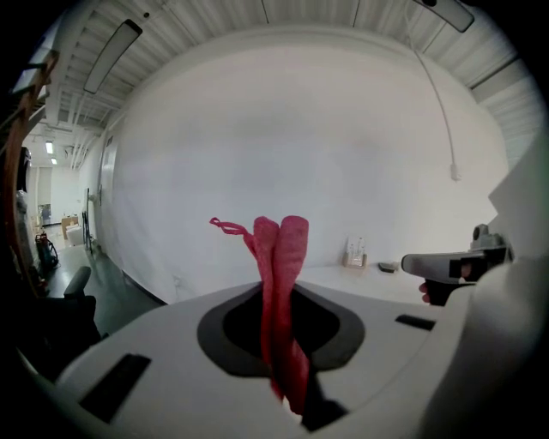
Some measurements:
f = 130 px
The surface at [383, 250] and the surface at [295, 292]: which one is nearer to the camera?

The surface at [295, 292].

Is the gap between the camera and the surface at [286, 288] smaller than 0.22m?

Yes.

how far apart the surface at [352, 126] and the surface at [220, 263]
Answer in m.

0.938m.

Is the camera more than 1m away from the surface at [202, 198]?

No.

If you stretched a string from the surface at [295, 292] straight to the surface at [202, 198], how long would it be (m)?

0.671m.

